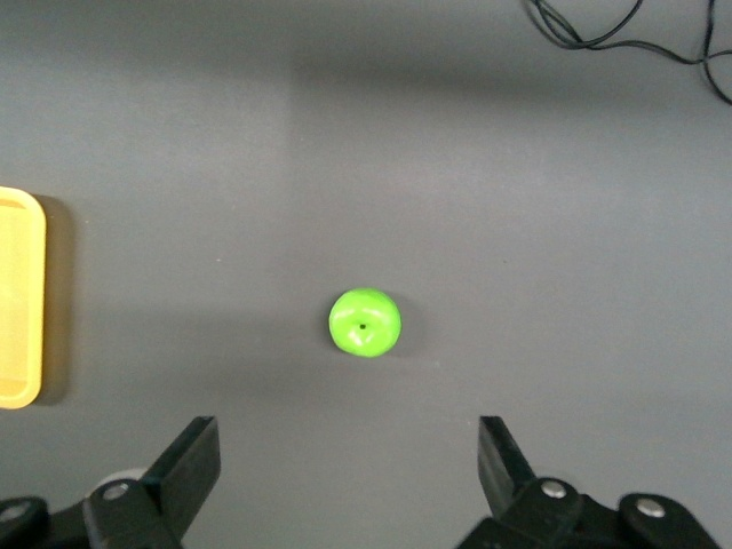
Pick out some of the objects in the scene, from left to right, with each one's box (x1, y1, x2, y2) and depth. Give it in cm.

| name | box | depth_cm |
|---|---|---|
| yellow plastic tray | [0, 186, 46, 408] | 53.1 |
| green apple | [329, 288, 401, 358] | 47.7 |

